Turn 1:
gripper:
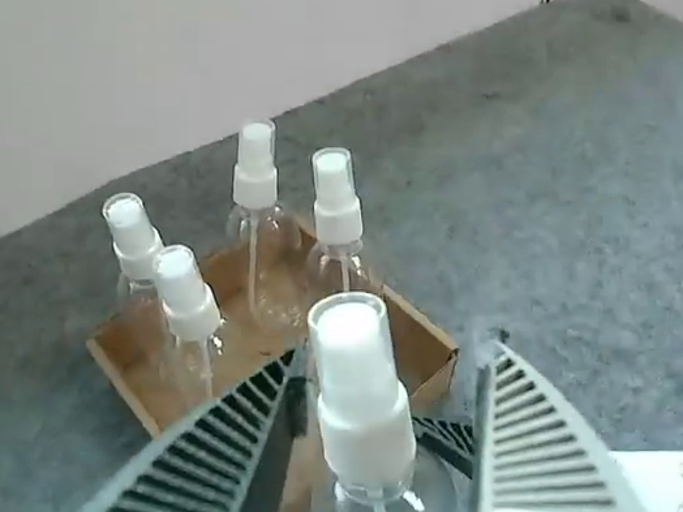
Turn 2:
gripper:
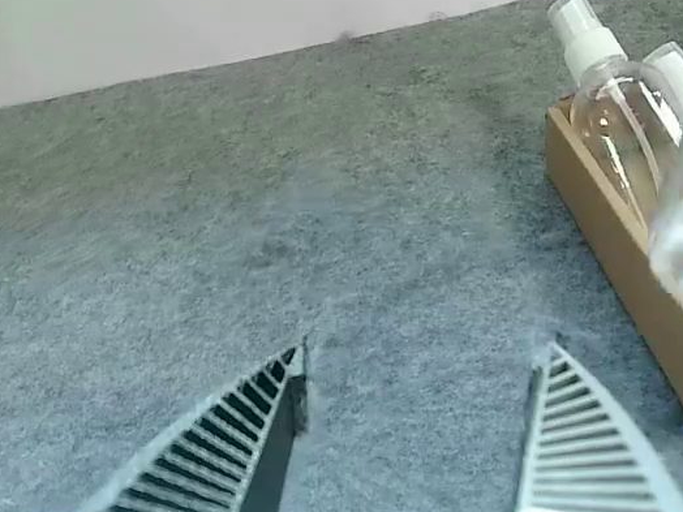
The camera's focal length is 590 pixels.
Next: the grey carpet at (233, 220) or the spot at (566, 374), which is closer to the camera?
The spot at (566, 374)
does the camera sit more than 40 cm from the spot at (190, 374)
No
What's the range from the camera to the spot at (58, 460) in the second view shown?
25.6 cm
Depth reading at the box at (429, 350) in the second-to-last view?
33.5 cm
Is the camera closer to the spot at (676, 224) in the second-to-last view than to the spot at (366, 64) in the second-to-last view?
Yes
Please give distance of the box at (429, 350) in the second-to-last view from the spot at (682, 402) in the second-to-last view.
14.8 cm
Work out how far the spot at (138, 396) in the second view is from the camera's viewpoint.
26.9 cm
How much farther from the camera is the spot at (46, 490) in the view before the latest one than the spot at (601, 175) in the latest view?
7.3 cm
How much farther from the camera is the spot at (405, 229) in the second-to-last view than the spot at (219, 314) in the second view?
15.0 cm
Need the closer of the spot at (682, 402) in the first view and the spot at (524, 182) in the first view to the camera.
The spot at (682, 402) in the first view
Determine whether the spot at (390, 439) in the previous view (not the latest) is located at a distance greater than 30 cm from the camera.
No
